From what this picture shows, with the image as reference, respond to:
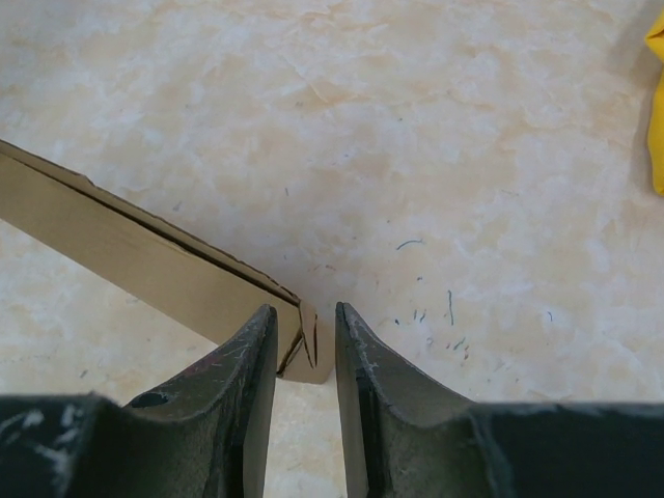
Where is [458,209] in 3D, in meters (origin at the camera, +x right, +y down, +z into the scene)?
(0.094, -0.030, 0.340)

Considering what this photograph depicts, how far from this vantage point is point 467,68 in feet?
1.248

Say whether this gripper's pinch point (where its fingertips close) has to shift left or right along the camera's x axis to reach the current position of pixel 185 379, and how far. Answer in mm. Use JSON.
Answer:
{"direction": "left", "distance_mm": 19}

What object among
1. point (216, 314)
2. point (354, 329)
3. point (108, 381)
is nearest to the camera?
point (354, 329)

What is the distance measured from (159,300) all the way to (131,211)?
0.151ft

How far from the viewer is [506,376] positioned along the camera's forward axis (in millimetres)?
299

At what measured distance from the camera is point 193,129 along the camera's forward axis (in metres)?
0.386

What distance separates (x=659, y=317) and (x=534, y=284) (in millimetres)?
80

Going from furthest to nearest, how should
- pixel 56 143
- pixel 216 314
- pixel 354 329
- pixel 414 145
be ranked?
1. pixel 56 143
2. pixel 414 145
3. pixel 216 314
4. pixel 354 329

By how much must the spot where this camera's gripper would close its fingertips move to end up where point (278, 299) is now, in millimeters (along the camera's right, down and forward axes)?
(-14, 0, 41)

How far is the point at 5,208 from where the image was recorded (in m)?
0.222

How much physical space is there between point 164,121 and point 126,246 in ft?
0.734

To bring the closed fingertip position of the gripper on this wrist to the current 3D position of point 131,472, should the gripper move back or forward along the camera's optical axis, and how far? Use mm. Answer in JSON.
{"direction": "back", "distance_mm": 109}

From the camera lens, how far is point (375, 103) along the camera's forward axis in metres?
0.378

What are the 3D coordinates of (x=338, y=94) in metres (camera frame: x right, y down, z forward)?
(0.005, -0.131, 0.384)

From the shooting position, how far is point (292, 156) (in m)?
0.368

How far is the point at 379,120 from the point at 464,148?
0.072 metres

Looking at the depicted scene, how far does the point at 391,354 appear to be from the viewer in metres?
0.100

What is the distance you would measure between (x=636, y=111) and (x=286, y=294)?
1.078 feet

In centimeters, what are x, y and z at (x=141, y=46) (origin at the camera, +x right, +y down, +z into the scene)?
(-18.3, -19.5, 42.4)

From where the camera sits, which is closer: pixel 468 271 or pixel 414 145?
pixel 468 271

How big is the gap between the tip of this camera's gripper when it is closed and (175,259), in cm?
8.1

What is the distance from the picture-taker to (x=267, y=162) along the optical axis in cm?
36.9

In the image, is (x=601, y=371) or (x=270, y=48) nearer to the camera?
(x=601, y=371)

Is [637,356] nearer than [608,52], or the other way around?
[637,356]

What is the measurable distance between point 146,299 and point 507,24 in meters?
0.374

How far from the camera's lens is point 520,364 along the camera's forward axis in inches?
11.82
